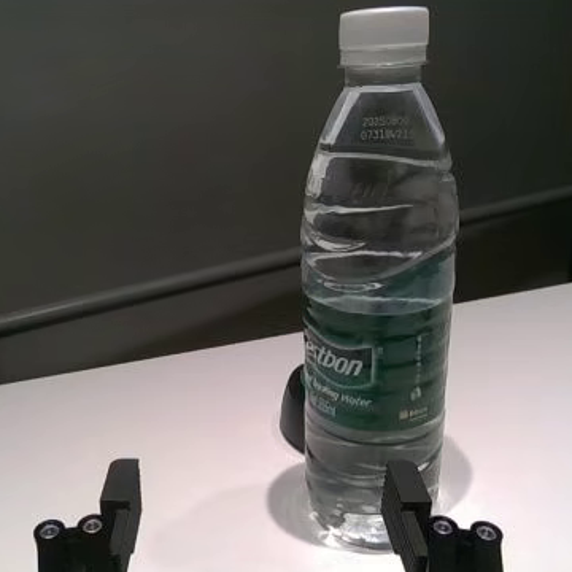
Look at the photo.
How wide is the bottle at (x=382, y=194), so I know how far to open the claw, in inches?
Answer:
2.3 inches
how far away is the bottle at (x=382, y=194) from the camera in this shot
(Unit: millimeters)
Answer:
226 millimeters
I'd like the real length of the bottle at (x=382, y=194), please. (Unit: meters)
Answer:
0.225 meters
